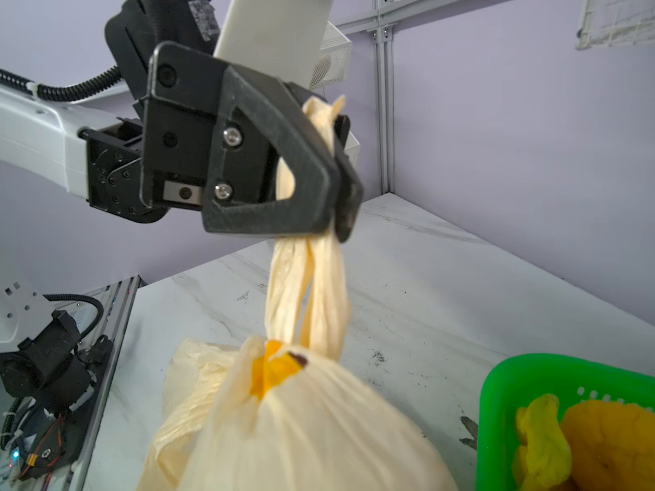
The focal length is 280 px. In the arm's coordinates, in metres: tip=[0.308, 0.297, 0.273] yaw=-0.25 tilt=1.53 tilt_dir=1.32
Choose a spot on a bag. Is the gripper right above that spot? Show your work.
Bag: pixel (274, 420)
Spot straight below the gripper: (285, 394)
Offset right in the image ≈ 0.003 m
Offset up in the image ≈ -0.023 m
Image right, in the arm's axes = (cos(yaw), sin(yaw)) = (cos(-0.25), sin(-0.25)) = (0.969, -0.247)
Image up, in the arm's axes = (-sin(yaw), cos(yaw)) = (0.247, 0.969)
Move = offset right × image right + offset up × image up = 0.003 × (0.969, -0.247) + (-0.023) × (0.247, 0.969) = (-0.003, -0.023) m
Target = tip + move = (0.308, 0.297) + (-0.003, -0.023) = (0.305, 0.274) m
Distance to move = √((-0.003)² + (-0.023)²) = 0.023 m
Lined up (within 0.02 m)? 0.023 ≥ 0.02, so no
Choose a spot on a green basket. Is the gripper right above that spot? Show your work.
Green basket: pixel (531, 375)
Spot straight below the gripper: (285, 394)
Offset right in the image ≈ 0.187 m
Offset up in the image ≈ 0.093 m
Image right, in the arm's axes = (cos(yaw), sin(yaw)) = (cos(-0.25), sin(-0.25)) = (0.969, -0.247)
Image up, in the arm's axes = (-sin(yaw), cos(yaw)) = (0.247, 0.969)
Move = offset right × image right + offset up × image up = 0.187 × (0.969, -0.247) + 0.093 × (0.247, 0.969) = (0.204, 0.044) m
Target = tip + move = (0.308, 0.297) + (0.204, 0.044) = (0.512, 0.341) m
Distance to move = √(0.204² + 0.044²) = 0.209 m
Lined up (within 0.02 m)? 0.209 ≥ 0.02, so no
